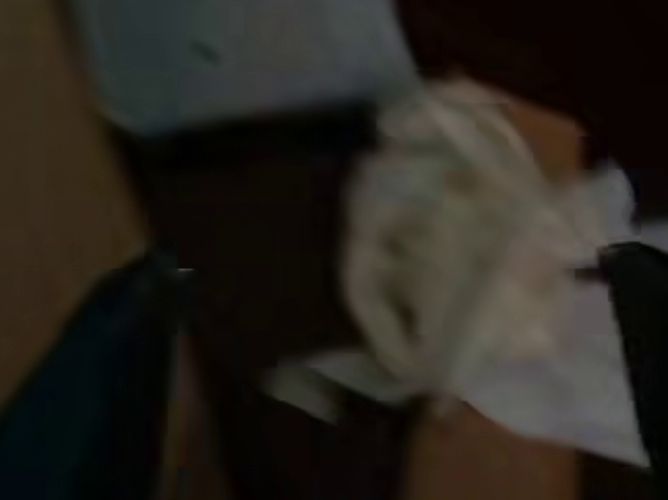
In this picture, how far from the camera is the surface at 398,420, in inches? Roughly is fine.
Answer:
7 inches.
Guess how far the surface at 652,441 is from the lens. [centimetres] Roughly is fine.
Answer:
10 centimetres.
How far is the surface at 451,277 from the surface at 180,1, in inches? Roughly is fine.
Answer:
4 inches.
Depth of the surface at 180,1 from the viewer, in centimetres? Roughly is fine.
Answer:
19 centimetres.
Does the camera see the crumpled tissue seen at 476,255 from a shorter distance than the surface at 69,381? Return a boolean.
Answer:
False
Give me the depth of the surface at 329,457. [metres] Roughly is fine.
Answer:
0.17 metres.
